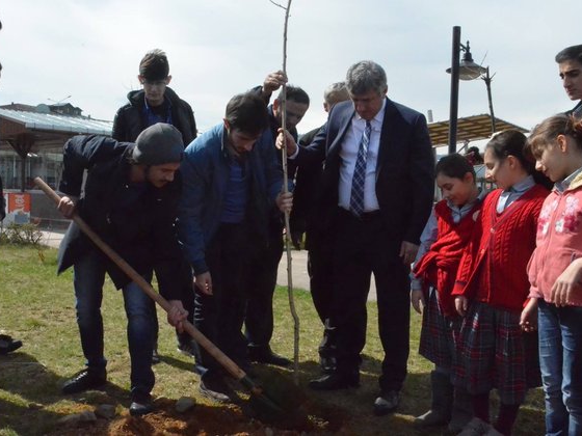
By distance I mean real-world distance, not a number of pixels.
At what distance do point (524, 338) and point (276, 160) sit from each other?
1907mm

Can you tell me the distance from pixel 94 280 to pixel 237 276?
883 mm

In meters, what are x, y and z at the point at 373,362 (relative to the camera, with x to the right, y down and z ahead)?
(0.65, 1.14, 5.27)

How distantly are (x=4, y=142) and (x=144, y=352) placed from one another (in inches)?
832

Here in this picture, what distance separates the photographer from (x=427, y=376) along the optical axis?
4.90m

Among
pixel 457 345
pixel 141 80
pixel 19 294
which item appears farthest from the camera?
pixel 19 294

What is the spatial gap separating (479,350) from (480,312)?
193mm

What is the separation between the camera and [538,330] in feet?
10.5

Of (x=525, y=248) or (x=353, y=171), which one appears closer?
(x=525, y=248)

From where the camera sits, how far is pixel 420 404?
168 inches

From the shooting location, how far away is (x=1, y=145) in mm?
25623

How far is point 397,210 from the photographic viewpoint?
4142mm

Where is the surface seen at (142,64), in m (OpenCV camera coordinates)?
(-1.09, -1.13, 4.92)

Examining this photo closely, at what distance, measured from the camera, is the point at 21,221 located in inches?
542

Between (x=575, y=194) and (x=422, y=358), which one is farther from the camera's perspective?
(x=422, y=358)

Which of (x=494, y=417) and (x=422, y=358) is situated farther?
(x=422, y=358)

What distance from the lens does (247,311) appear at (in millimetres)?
5014

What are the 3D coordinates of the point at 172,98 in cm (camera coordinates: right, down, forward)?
(-93, -94, 523)

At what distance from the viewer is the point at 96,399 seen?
13.4ft

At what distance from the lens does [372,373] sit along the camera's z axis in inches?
195

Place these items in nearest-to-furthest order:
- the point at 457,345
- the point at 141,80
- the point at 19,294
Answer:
the point at 457,345, the point at 141,80, the point at 19,294

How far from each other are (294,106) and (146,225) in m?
1.82

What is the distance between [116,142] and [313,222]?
58.9 inches
